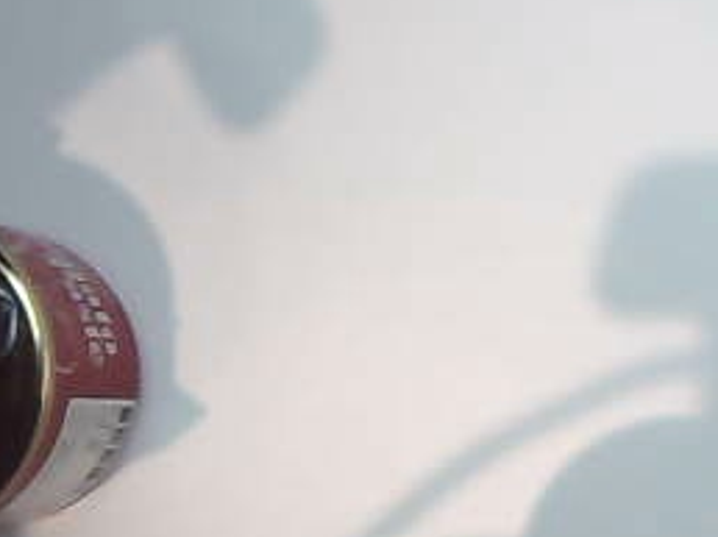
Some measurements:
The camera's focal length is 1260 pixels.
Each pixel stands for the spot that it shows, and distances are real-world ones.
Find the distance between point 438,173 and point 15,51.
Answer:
7.9cm
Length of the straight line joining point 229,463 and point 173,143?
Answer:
5.8cm
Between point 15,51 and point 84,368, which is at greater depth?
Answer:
point 15,51
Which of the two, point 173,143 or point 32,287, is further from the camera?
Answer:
point 173,143
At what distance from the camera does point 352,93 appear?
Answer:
23.3cm
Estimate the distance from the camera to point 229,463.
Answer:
23.2cm
